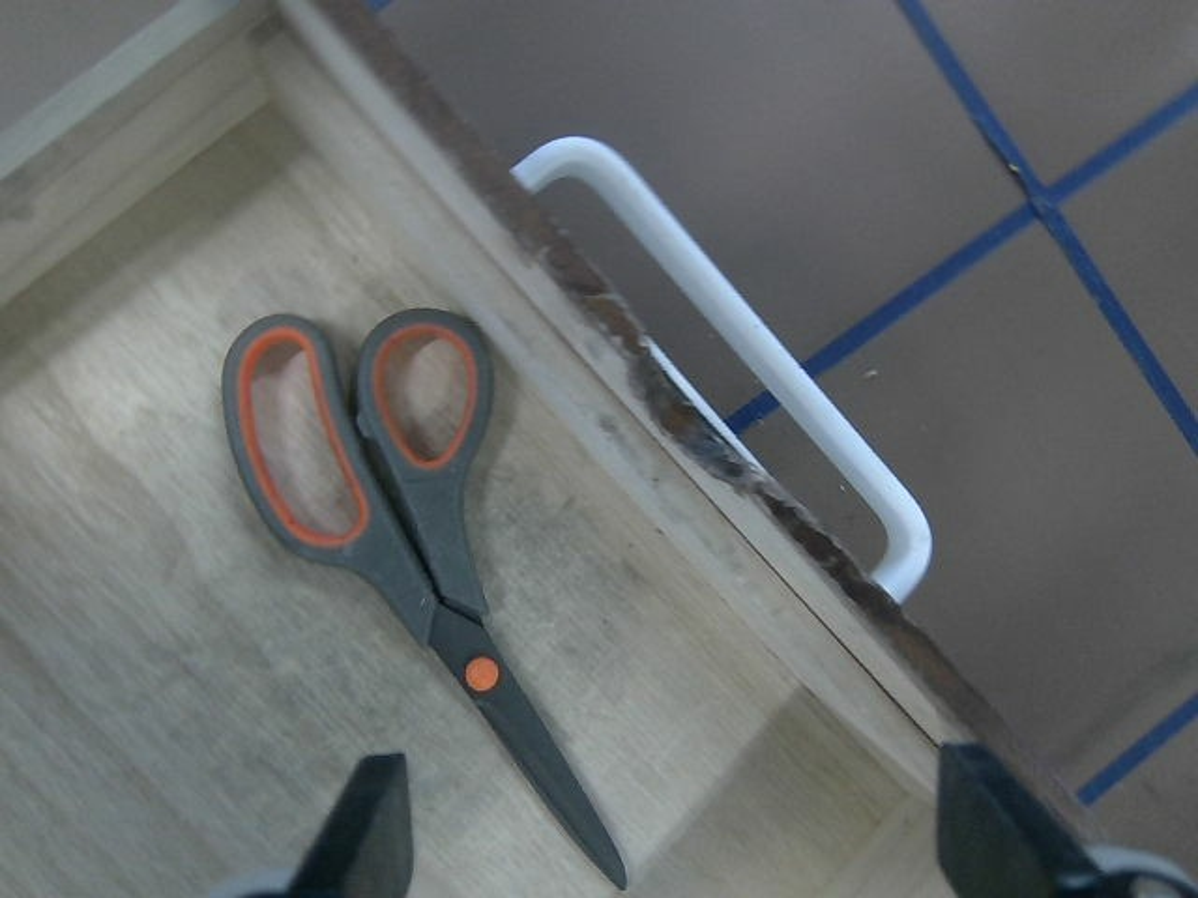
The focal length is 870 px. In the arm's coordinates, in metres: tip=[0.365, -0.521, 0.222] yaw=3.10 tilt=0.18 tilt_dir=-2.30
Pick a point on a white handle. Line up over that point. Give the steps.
White handle: pixel (588, 159)
Spot straight below the gripper: (602, 650)
Offset right in the picture: about -0.006 m
Offset up in the picture: about 0.141 m
Picture right, in the arm's axes = (cos(yaw), sin(yaw)) = (cos(3.10), sin(3.10)) = (-0.999, 0.042)
Picture up, in the arm's axes = (-sin(yaw), cos(yaw)) = (-0.042, -0.999)
Move = offset right * picture right + offset up * picture up = -0.006 * (-0.999, 0.042) + 0.141 * (-0.042, -0.999) = (0.000, -0.141) m
Goal = tip + move = (0.365, -0.521) + (0.000, -0.141) = (0.365, -0.662) m
Length of the move = sqrt(0.000^2 + (-0.141)^2) = 0.141 m
Lined up before moving (within 0.02 m)? 0.141 >= 0.02, so no
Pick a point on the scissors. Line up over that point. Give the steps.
Scissors: pixel (405, 543)
Spot straight below the gripper: (602, 650)
Offset right in the picture: about -0.059 m
Offset up in the picture: about 0.036 m
Picture right, in the arm's axes = (cos(yaw), sin(yaw)) = (cos(3.10), sin(3.10)) = (-0.999, 0.042)
Picture up, in the arm's axes = (-sin(yaw), cos(yaw)) = (-0.042, -0.999)
Move = offset right * picture right + offset up * picture up = -0.059 * (-0.999, 0.042) + 0.036 * (-0.042, -0.999) = (0.057, -0.038) m
Goal = tip + move = (0.365, -0.521) + (0.057, -0.038) = (0.422, -0.559) m
Length of the move = sqrt(0.057^2 + (-0.038)^2) = 0.069 m
Lined up before moving (within 0.02 m)? 0.069 >= 0.02, so no
